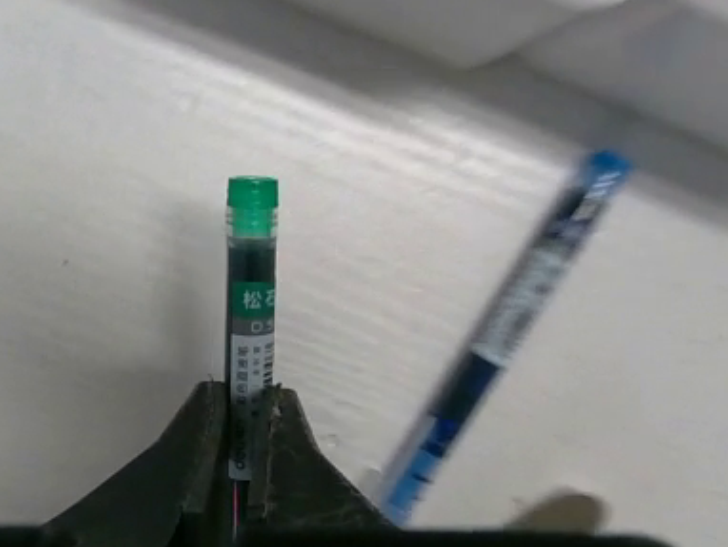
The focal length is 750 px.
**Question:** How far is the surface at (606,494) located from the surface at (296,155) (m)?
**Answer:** 0.124 m

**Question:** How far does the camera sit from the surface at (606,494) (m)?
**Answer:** 0.210 m

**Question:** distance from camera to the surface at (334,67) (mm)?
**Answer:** 184 mm

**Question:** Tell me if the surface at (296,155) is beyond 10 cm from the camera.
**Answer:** Yes

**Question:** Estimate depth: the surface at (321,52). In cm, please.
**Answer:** 18.3 cm

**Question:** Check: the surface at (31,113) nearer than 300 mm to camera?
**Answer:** Yes

